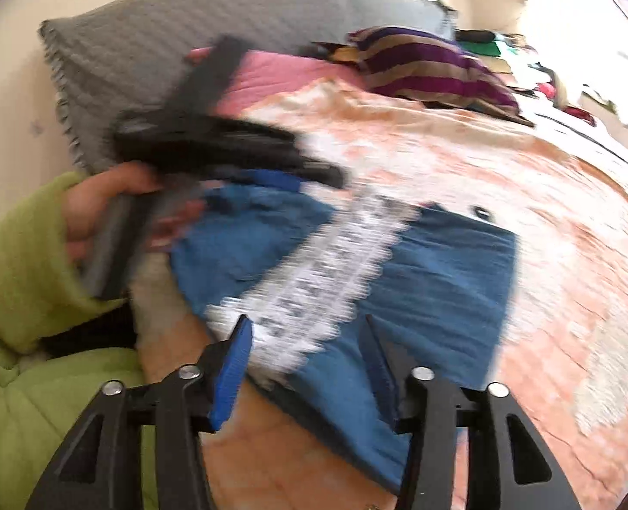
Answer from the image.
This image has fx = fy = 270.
| pixel (x=401, y=272) compared to pixel (x=435, y=463), nearer | pixel (x=435, y=463) |
| greater camera distance (pixel (x=378, y=353), pixel (x=163, y=371)) | pixel (x=163, y=371) |
| 3D dist pixel (x=216, y=357) to pixel (x=435, y=463) (mm) | 79 |
